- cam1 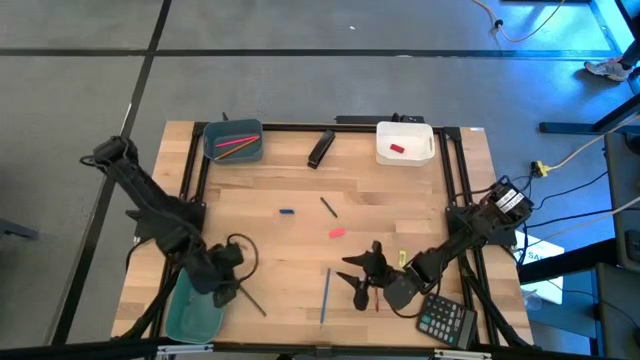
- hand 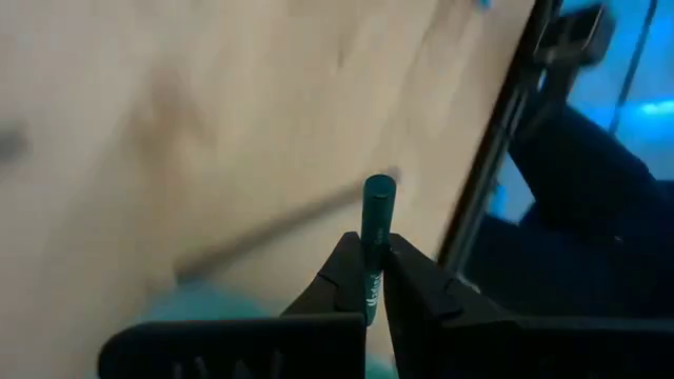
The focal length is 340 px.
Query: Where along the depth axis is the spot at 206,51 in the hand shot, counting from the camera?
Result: 0.188 m.
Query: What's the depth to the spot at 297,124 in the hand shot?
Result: 0.215 m.
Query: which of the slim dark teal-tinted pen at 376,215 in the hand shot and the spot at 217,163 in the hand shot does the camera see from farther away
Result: The spot at 217,163 in the hand shot.
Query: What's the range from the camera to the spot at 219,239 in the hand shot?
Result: 0.198 m.
